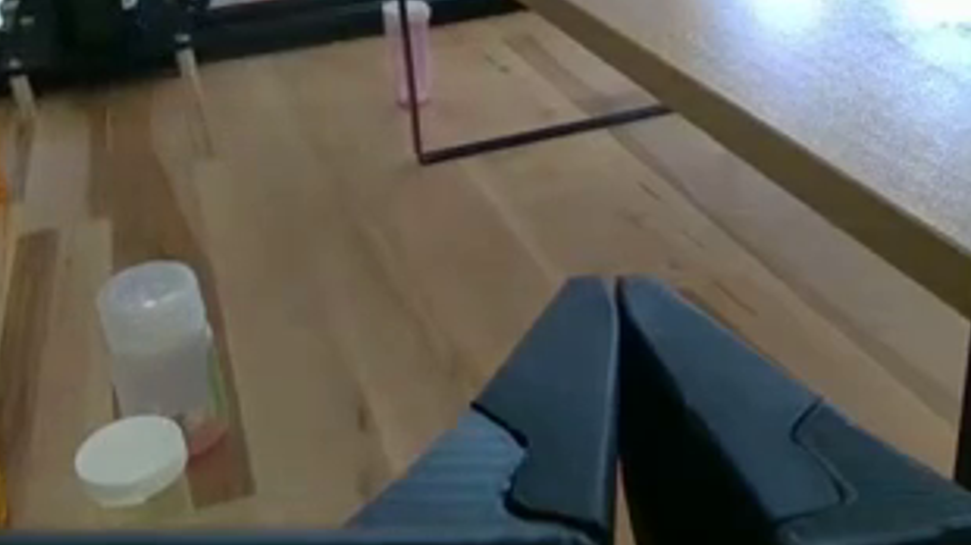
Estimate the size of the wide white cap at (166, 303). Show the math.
Physical span ≈ 3.1 cm
Endpoints: (102, 313), (201, 298)
Span in pixels = √((201 - 102)² + (313 - 298)²) = 100 px
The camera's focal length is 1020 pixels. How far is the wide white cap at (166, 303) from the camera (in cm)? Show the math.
Distance = focal length · physical span / span in pixels = 1020 · 3.1 / 100 = 31.6 cm
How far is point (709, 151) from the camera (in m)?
0.545
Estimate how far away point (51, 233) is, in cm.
50.0
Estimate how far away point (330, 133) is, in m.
0.594
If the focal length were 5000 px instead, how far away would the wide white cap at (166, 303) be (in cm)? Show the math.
Distance = focal length · physical span / span in pixels = 5000 · 3.1 / 100 = 155.0 cm
